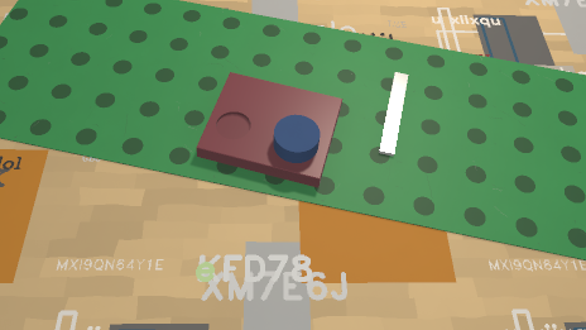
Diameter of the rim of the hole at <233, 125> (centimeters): 3.2 cm
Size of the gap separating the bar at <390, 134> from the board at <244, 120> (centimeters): 4.4 cm
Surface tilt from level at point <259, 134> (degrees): 0°
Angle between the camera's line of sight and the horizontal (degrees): 57°
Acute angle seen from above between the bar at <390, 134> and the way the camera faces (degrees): 9°
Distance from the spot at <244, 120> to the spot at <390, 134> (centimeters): 13.7 cm
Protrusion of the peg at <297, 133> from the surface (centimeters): 1.7 cm
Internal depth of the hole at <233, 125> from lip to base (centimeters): 0.3 cm
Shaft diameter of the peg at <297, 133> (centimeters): 4.1 cm
